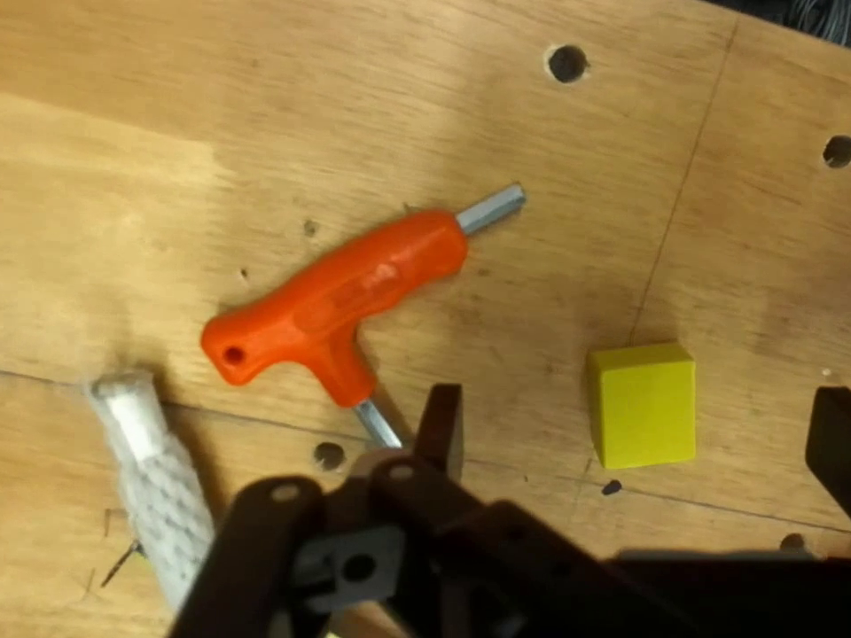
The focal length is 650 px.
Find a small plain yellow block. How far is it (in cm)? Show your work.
Position in the image: (642, 377)
Endpoints: (640, 346), (646, 464)
Span in the image = sqrt((646 - 640)^2 + (464 - 346)^2) = 118 px
Actual span: about 3.4 cm
Distance from the camera = focal length * actual span / span in the image = 650 * 3.4 / 118 = 18.7 cm
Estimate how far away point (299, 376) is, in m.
0.19
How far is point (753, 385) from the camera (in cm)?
20.2
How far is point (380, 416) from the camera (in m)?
0.19
